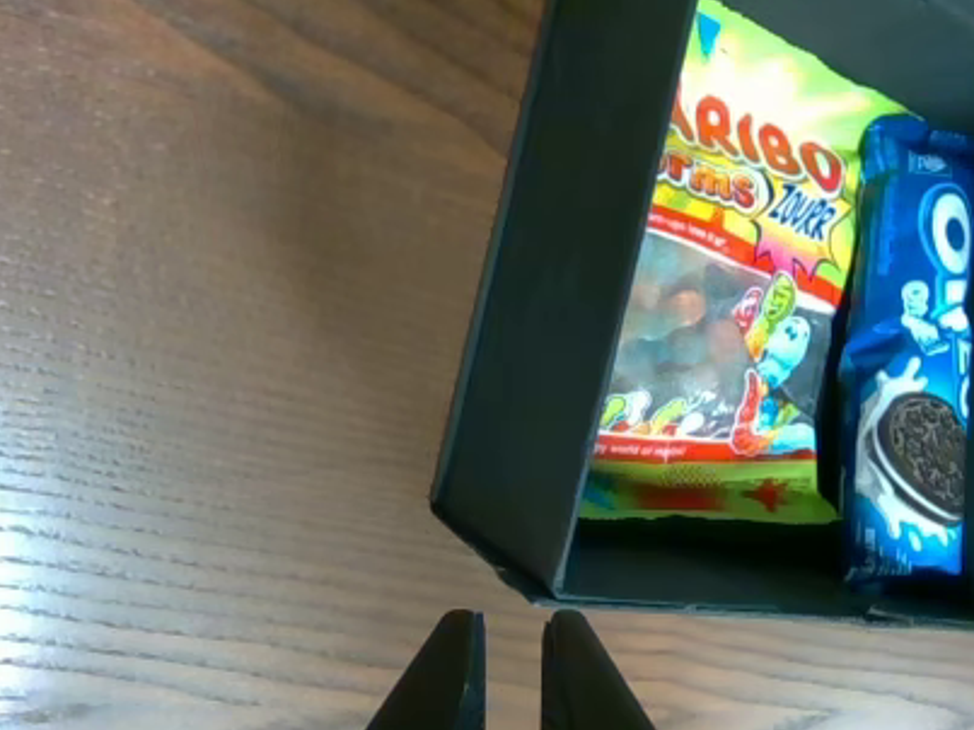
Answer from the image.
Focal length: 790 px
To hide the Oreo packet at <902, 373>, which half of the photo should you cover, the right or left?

right

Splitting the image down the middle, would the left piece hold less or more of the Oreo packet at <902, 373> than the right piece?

less

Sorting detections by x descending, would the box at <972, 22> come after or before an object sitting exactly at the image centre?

before

